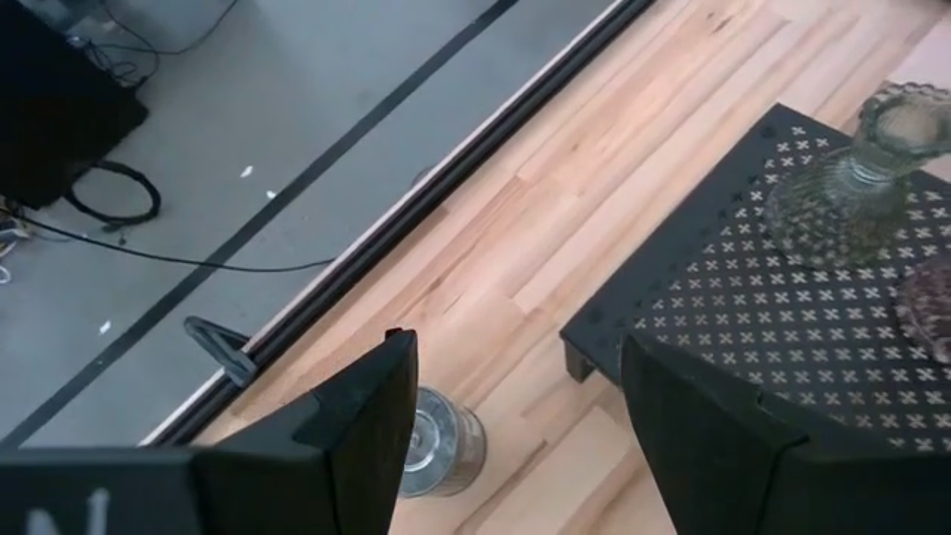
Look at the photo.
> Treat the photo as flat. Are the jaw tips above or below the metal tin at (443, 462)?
The jaw tips appear above the metal tin at (443, 462) in the photo.
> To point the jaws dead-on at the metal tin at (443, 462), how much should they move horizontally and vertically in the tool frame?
Move 35 millimeters left and 176 millimeters down.
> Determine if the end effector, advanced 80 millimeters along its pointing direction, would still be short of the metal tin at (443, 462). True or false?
true
